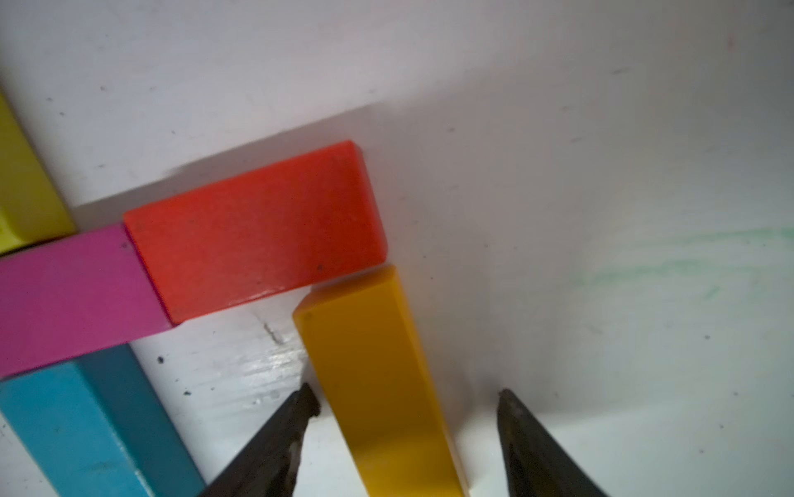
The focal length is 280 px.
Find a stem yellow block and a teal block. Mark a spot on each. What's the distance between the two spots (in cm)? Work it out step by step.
Stem yellow block: at (354, 323), depth ≈ 7.3 cm
Teal block: at (87, 416), depth ≈ 8.0 cm
Difference in the image plane ≈ 8.2 cm
Depth difference = 8.0 − 7.3 = 0.7 cm
Distance = √(difference in the image plane² + depth difference²) = √(8.2² + 0.7²) = 8.2 cm
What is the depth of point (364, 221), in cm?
6.8
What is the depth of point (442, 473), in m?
0.084
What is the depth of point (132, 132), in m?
0.075
